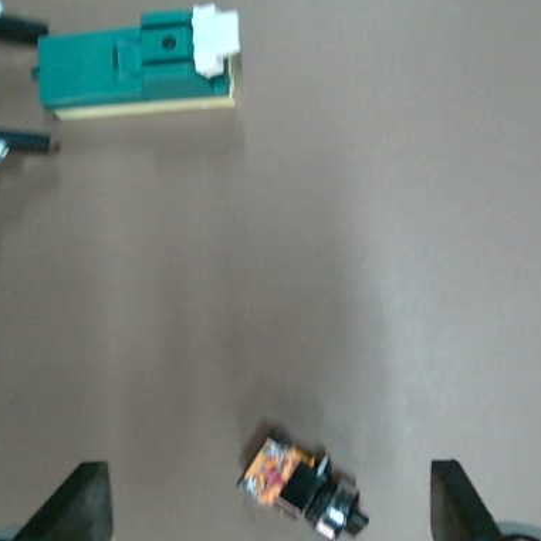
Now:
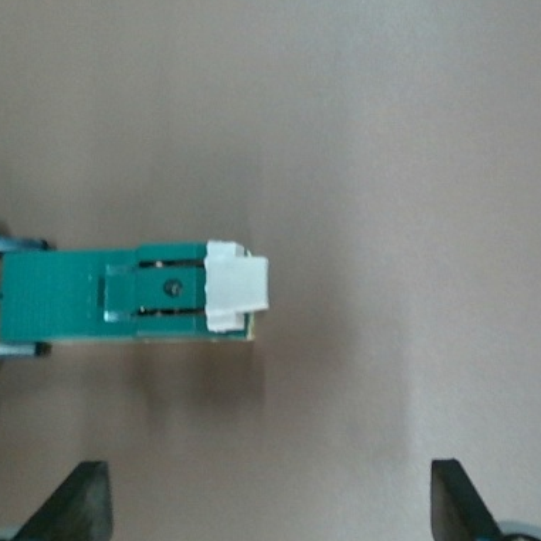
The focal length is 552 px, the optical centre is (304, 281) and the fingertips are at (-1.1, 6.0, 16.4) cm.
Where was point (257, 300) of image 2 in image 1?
[232, 44]
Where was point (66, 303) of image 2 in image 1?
[88, 68]
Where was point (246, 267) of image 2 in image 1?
[222, 21]
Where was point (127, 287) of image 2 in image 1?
[134, 53]
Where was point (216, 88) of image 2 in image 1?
out of view
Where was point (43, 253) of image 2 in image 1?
[67, 34]
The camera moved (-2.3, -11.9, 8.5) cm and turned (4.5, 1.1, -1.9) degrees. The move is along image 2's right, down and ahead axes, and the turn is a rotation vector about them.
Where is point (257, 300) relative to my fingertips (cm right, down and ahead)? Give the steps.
Same point in image 1: (232, 44)
Lens distortion: small
Without the rotation = (232, 44) rotated by (-4.5, -1.1, 1.9) degrees = (230, 91)
Parallax in y = 91 - 300 = -209 px
Pixels from centre = 91 - 281 = -190 px
Depth = (focal length · move down - pixels from centre · move ahead) / parallax = (552 · (-11.9) - (-190) · 8.5) / (-209) = (-6568.8 - (-1615)) / (-209) = -4953.8 / (-209) = 23.7 cm
Right of the camera = (x - centre x) · depth / focal length = (257 - 304) · 23.7 / 552 = -2.0 cm
Down from the camera = (y - centre y) · depth / focal length = (300 - 281) · 23.7 / 552 = 0.8 cm
From the fingertips = (right, down, depth) - fingertips = (-2.0, 0.8, 23.7) - (-1.1, 6.0, 16.4) = (-0.9, -5.2, 7.3) cm
If I closed now, would that point be between the fingertips? no
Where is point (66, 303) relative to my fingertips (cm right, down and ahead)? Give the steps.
Same point in image 1: (88, 68)
Lens distortion: small
Without the rotation = (88, 68) rotated by (-4.5, -1.1, 1.9) degrees = (88, 108)
Parallax in y = 108 - 303 = -195 px
Pixels from centre = 108 - 281 = -173 px
Depth = (focal length · move down - pixels from centre · move ahead) / parallax = (552 · (-11.9) - (-173) · 8.5) / (-195) = (-6568.8 - (-1470.5)) / (-195) = -5098.3 / (-195) = 26.1 cm
Right of the camera = (x - centre x) · depth / focal length = (66 - 304) · 26.1 / 552 = -11.3 cm
Down from the camera = (y - centre y) · depth / focal length = (303 - 281) · 26.1 / 552 = 1.0 cm
From the fingertips = (right, down, depth) - fingertips = (-11.3, 1.0, 26.1) - (-1.1, 6.0, 16.4) = (-10.2, -5.0, 9.7) cm
If I closed now, would that point be between the fingertips? no
